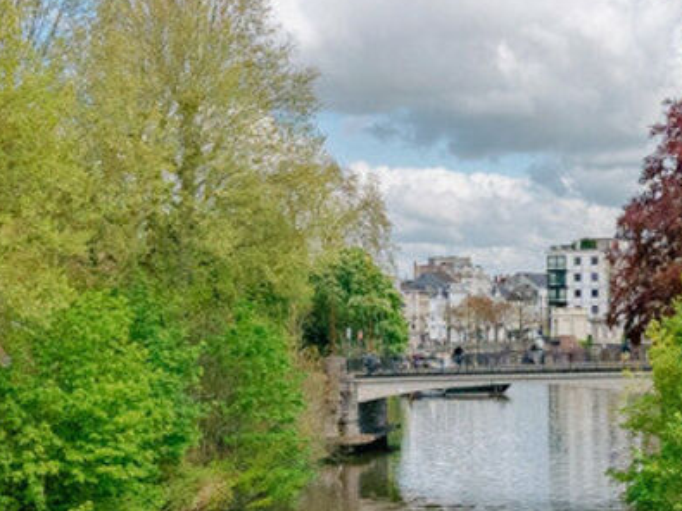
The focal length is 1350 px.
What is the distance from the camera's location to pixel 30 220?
25.8 m

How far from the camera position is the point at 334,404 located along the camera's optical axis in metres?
57.3

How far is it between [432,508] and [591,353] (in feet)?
96.5

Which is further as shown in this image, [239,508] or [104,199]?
[239,508]

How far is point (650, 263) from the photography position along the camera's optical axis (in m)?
48.4

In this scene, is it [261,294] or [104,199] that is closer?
[104,199]

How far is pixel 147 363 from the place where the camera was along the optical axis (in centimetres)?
3165

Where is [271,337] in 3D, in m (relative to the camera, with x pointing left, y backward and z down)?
(1.89, -37.48, 2.29)

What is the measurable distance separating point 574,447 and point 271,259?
108ft

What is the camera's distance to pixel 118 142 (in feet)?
102

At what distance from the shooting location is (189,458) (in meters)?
37.0

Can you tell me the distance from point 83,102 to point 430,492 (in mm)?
20763

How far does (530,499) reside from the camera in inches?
1724

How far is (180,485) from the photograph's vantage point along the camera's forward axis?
111 feet

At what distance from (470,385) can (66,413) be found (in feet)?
124

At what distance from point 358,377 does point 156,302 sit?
2816 centimetres

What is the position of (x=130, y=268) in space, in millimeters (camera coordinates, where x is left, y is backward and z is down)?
(5134, -33279, 327)

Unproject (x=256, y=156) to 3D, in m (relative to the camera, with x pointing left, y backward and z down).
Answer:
(2.17, -35.06, -2.56)

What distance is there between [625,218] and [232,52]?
18900 mm

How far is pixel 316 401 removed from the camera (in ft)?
166
